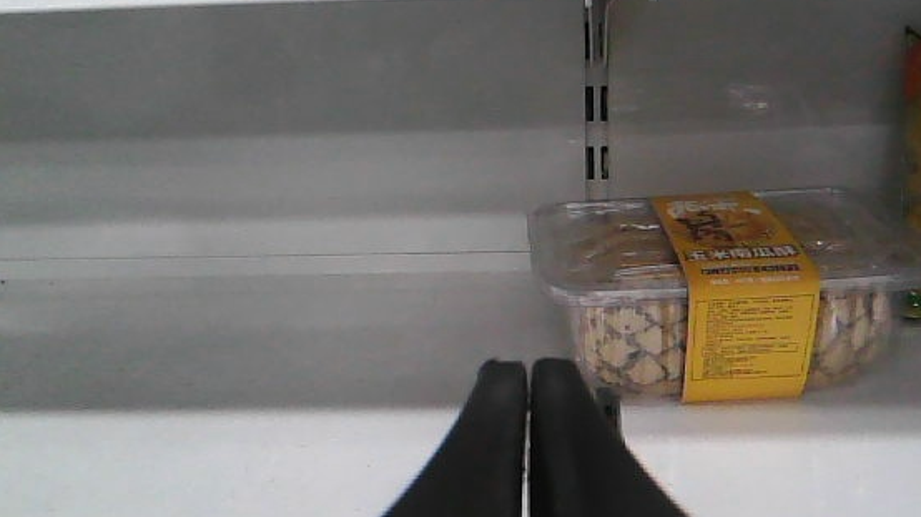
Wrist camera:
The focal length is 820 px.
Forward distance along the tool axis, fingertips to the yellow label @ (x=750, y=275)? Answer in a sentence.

Counting only the direction the gripper points, the yellow label @ (x=750, y=275) is ahead of the jaw tips by 12.6 in.

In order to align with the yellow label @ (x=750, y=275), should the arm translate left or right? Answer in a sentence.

Relative to the end effector, the yellow label @ (x=750, y=275) falls on the right.

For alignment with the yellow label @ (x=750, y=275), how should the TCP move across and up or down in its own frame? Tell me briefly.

You'd move 5.1 in right and 5.1 in down.

